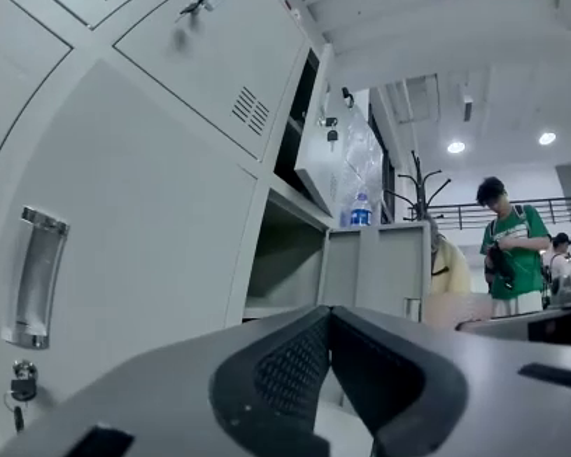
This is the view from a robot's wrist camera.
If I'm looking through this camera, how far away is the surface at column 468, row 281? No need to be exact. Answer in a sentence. Along the camera's viewing axis, the surface at column 468, row 281 is 68 cm out.
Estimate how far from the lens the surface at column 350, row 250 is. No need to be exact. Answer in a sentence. The surface at column 350, row 250 lies at roughly 48 cm from the camera.
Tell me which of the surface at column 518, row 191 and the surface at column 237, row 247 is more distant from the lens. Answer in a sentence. Of the surface at column 518, row 191 and the surface at column 237, row 247, the one farther from the camera is the surface at column 518, row 191.
